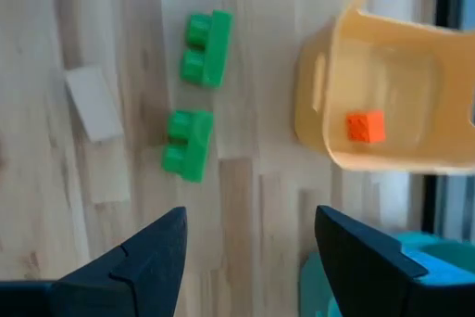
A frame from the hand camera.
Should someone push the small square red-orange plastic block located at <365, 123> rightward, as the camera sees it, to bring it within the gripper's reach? No
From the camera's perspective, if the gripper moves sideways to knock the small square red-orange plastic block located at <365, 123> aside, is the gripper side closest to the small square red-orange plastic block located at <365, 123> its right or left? Right
